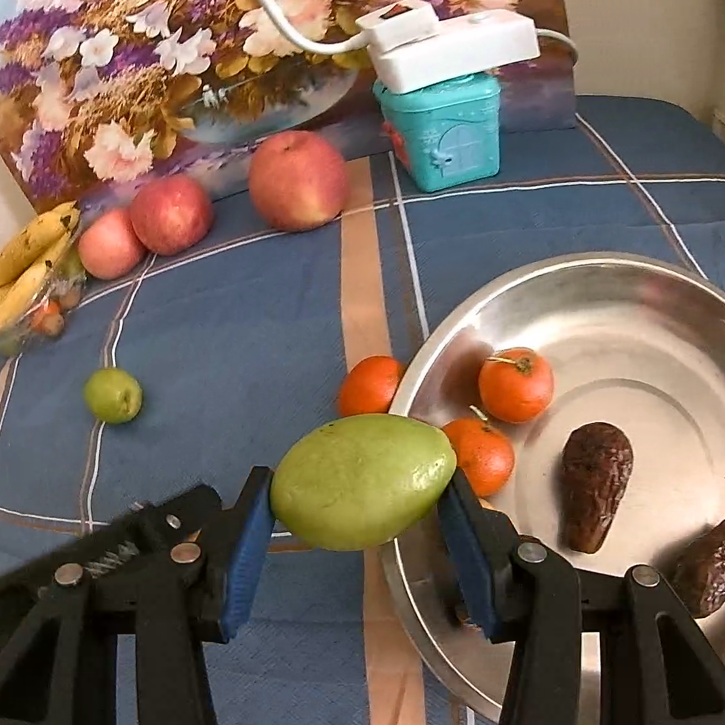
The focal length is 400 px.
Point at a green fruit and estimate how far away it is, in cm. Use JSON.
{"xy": [364, 477], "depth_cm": 9.7}
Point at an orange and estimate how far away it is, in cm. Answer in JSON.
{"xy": [372, 382], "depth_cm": 17.5}
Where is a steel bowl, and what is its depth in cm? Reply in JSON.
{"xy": [648, 350], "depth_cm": 17.4}
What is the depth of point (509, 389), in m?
0.164
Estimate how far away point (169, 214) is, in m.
0.288
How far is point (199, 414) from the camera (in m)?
0.232
